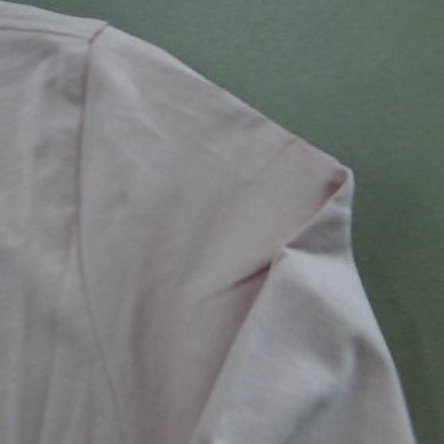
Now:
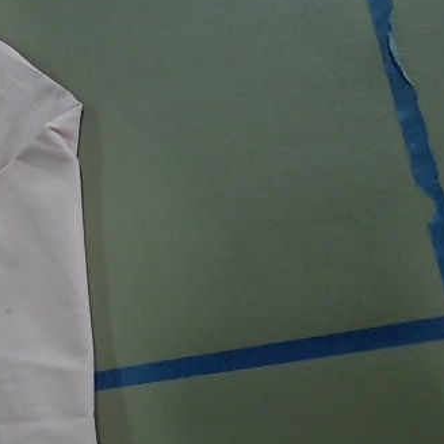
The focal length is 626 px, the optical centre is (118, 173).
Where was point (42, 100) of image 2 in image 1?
[222, 134]
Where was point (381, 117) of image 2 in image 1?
out of view
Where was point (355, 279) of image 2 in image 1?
out of view
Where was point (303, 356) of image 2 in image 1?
out of view
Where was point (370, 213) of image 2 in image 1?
out of view
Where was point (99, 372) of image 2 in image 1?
out of view
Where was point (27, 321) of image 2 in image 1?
out of view
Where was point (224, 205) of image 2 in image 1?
out of view
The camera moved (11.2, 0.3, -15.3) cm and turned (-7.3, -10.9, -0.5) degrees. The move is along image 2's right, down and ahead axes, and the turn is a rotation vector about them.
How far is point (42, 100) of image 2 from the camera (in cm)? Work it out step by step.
In image 1: (222, 134)
Lens distortion: small
Without the rotation = (222, 134) rotated by (7.3, 10.9, 0.5) degrees = (354, 50)
Disparity in x = 354 - 42 = 312 px
Pixels from centre = 354 - 118 = 236 px
Depth = (focal length · move right - pixels from centre · move ahead) / disparity = (626 · 11.2 - 236 · (-15.3)) / 312 = (7011.2 - (-3610.8)) / 312 = 10622 / 312 = 34.0 cm
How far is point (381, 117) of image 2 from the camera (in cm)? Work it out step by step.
In image 1: out of view, so can't triangulate
Depth by eye ≈ 28.5 cm
